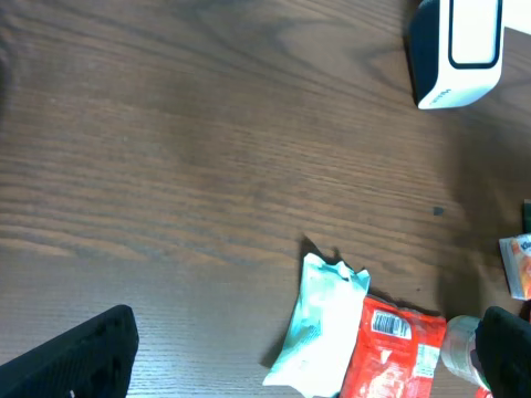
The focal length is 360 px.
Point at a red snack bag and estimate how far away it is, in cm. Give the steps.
Position in the image: (401, 335)
Endpoints: (355, 347), (435, 367)
Size in pixels = sqrt((435 - 355)^2 + (367 - 347)^2) = 82 px
Physical size ≈ 8.7 cm
Depth = focal length * physical size / size in pixels = 360 * 8.7 / 82 = 38.2 cm
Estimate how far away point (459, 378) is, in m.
0.413
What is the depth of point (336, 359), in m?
0.349
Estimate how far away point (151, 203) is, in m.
0.334
